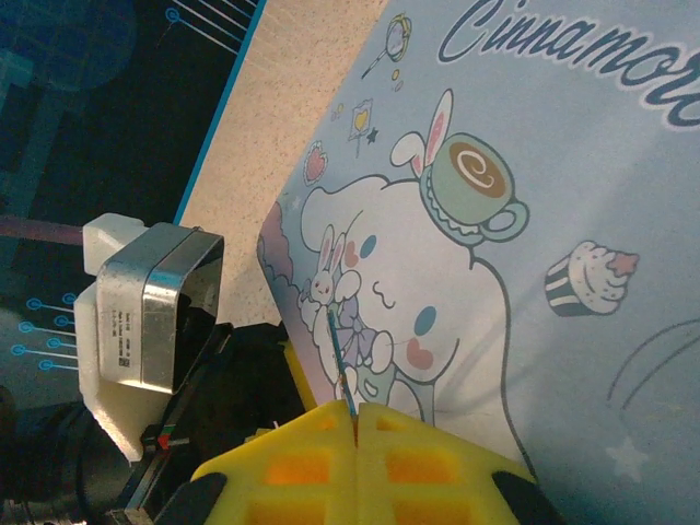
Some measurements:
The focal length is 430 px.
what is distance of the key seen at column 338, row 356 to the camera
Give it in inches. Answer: 5.1 in
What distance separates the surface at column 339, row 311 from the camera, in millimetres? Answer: 133 mm
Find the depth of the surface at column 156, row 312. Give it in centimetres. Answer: 12.4 cm
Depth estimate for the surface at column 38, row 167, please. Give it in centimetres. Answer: 56.3 cm
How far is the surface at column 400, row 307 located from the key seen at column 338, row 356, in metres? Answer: 0.029 m
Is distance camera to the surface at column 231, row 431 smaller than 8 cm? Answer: no
